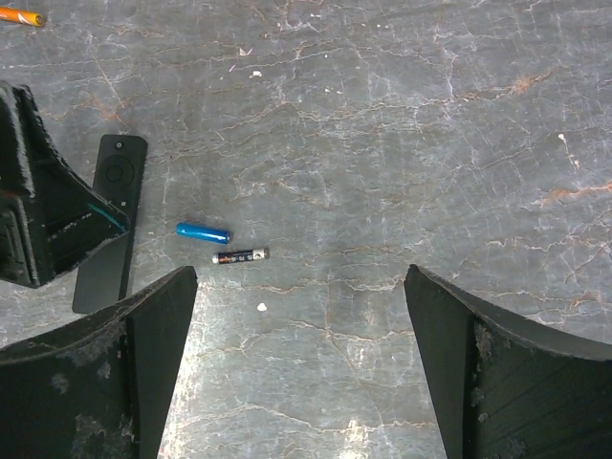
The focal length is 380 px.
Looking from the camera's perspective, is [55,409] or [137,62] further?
[137,62]

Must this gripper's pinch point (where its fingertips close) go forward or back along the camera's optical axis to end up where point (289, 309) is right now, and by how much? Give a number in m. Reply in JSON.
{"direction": "forward", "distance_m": 0.151}

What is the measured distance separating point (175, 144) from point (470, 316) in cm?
29.2

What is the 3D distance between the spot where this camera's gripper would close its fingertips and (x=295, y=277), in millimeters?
155

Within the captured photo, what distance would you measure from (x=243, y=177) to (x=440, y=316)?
23.4cm

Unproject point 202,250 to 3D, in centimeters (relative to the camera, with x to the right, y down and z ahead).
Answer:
(-8.4, 1.7, 30.9)

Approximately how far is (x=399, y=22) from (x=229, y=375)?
336mm

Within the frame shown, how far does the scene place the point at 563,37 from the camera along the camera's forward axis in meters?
0.33

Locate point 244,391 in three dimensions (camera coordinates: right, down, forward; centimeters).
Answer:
(-4.7, 12.7, 29.2)

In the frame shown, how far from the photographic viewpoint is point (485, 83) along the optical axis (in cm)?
32.1

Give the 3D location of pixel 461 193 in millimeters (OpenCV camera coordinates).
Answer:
(130, -30, 308)

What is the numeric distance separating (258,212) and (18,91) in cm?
17.9

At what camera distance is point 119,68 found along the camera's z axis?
0.34 metres

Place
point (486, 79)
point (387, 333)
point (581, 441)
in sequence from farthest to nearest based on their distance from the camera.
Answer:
1. point (486, 79)
2. point (387, 333)
3. point (581, 441)

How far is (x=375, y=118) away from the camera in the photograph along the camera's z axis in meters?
0.32

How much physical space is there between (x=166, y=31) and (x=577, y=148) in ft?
1.23

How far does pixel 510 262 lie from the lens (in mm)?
299

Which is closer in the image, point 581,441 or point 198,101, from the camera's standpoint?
point 581,441

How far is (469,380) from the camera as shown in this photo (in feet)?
0.31

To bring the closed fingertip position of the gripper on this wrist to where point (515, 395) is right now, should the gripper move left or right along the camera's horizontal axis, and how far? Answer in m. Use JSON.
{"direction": "right", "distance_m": 0.045}

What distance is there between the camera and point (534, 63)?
0.32 meters

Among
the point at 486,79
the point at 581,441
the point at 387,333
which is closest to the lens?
the point at 581,441

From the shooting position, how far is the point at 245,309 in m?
0.30

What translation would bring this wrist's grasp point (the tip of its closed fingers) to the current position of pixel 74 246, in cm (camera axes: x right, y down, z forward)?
(-13.4, -0.9, 7.0)

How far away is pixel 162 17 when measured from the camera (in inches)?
13.48

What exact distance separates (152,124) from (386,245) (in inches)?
8.96

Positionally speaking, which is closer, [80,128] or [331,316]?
[331,316]
